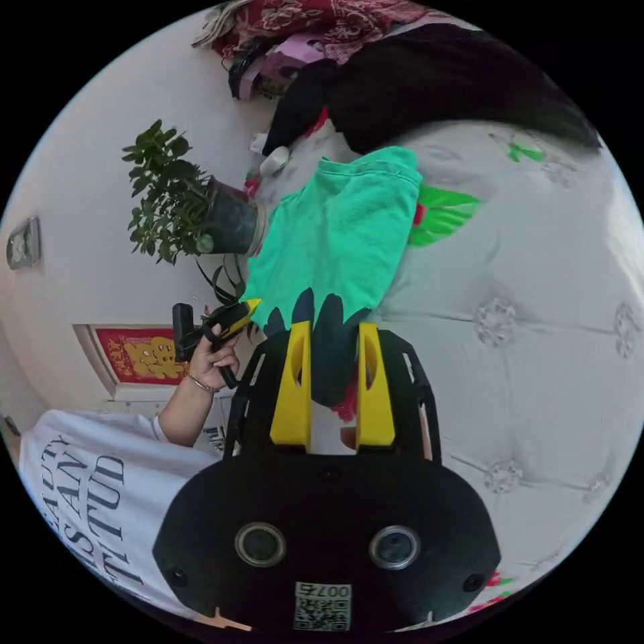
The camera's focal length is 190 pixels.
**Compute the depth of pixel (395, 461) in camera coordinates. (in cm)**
about 4.6 cm

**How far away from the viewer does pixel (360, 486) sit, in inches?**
about 1.6 in

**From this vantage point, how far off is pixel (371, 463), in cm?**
about 4.6 cm

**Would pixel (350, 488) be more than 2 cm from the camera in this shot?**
yes

